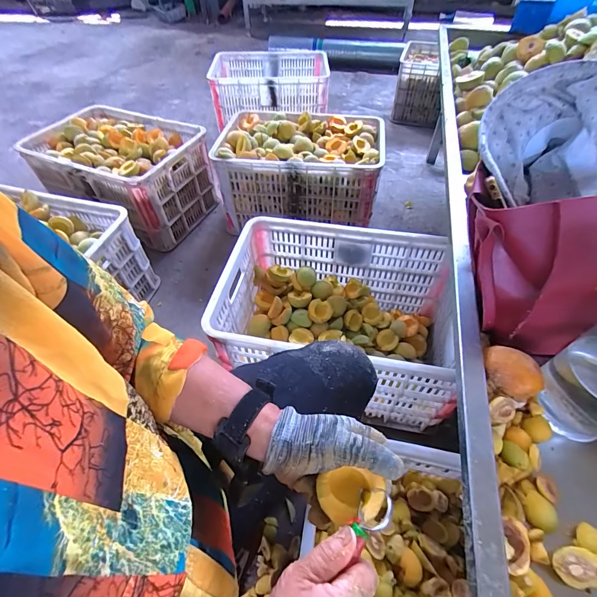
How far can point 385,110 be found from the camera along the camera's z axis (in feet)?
6.136

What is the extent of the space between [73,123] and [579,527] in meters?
1.550

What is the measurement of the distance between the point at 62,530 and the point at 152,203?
0.979 metres

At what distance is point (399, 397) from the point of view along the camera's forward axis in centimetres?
67.5

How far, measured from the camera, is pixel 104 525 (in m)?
0.204

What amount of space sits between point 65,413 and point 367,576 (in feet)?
0.793

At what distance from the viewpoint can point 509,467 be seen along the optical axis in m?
0.358

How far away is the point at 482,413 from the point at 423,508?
209 mm

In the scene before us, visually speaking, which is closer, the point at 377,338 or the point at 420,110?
the point at 377,338

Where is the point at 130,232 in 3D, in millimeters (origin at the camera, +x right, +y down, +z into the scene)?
(-451, -178, 894)

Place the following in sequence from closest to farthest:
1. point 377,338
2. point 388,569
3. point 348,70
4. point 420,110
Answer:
point 388,569 < point 377,338 < point 420,110 < point 348,70

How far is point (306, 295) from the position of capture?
0.860m

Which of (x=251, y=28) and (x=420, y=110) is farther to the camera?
(x=251, y=28)

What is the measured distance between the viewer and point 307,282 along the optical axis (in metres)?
0.877

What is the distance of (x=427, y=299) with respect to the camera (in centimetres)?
92.2

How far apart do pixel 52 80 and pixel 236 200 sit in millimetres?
1751

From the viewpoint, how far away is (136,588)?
8.14 inches

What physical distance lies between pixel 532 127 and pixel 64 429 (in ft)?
1.895

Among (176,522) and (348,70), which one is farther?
(348,70)

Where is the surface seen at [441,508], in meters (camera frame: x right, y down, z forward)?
(0.210, 0.308, 0.489)

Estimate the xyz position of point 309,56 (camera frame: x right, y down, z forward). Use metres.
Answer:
(0.055, -1.160, 1.595)

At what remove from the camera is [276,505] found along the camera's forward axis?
27.55 inches

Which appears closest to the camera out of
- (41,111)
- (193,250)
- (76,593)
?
(76,593)
